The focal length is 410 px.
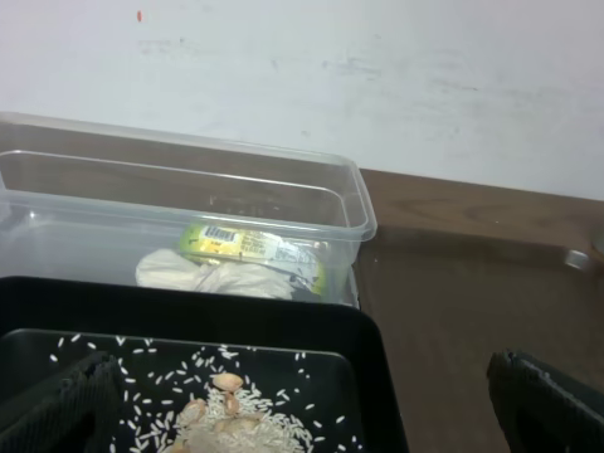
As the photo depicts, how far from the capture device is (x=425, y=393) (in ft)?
0.960

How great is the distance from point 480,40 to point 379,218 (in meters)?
0.267

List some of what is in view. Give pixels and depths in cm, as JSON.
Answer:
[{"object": "crumpled white tissue", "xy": [214, 276], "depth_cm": 29.9}]

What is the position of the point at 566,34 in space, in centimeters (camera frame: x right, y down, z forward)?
(34.2, -24.8, 52.2)

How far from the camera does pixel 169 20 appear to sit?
50.5 centimetres

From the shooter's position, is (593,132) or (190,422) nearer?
(190,422)

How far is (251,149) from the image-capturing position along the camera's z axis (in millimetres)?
374

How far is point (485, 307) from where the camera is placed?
1.249 feet

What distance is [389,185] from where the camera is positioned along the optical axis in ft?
1.899

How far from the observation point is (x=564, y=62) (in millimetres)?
539

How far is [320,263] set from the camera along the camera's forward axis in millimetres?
287

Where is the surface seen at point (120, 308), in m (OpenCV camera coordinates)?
(-0.128, 0.058, 0.287)

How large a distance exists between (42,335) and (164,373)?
94 millimetres

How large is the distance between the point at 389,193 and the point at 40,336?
1.400 ft

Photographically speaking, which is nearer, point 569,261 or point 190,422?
point 190,422

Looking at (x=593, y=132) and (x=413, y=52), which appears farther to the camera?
(x=593, y=132)

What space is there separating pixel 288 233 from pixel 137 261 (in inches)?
4.30

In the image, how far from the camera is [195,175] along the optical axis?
0.382 meters
